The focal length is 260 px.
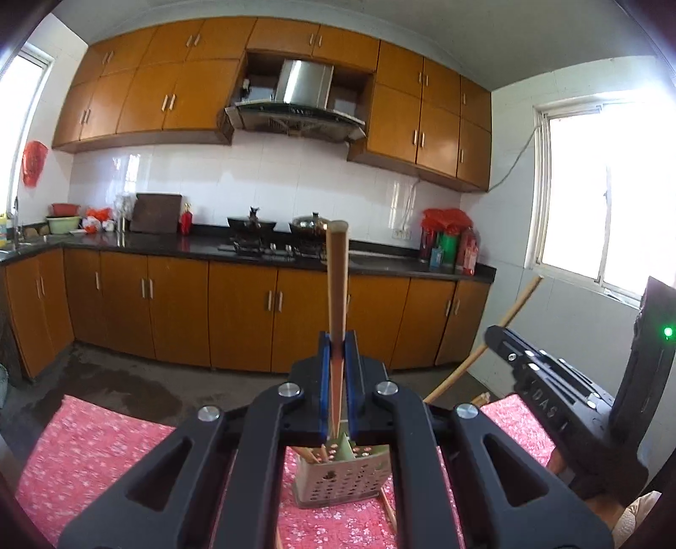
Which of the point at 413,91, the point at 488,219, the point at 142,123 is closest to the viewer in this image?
the point at 142,123

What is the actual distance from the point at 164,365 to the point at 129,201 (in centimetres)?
119.4

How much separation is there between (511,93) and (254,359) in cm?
273.7

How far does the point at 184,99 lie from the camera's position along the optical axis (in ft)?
3.629

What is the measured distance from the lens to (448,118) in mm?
1529

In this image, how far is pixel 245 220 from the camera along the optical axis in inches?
52.89

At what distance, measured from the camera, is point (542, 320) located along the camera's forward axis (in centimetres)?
123.0

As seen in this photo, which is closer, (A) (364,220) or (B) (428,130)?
(B) (428,130)

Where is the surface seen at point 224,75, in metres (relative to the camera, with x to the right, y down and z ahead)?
(-0.688, -1.225, 1.126)

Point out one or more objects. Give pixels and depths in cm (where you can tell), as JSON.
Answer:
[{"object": "wooden chopstick", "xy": [337, 287], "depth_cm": 9.2}, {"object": "red flowered cloth", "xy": [93, 456]}, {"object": "loose chopstick", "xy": [388, 509]}, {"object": "window", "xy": [609, 220]}, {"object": "pale green perforated utensil holder", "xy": [342, 482], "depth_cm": 24.6}]

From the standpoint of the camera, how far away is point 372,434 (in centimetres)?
6.6

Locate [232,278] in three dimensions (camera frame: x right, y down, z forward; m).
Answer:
(-0.535, 0.016, 1.266)

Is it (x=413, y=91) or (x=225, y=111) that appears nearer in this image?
(x=225, y=111)

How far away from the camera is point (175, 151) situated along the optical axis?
1.483m

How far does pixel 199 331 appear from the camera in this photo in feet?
4.214

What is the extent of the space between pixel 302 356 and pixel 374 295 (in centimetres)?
55.6

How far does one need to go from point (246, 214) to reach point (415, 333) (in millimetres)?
1418

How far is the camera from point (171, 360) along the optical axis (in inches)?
50.47
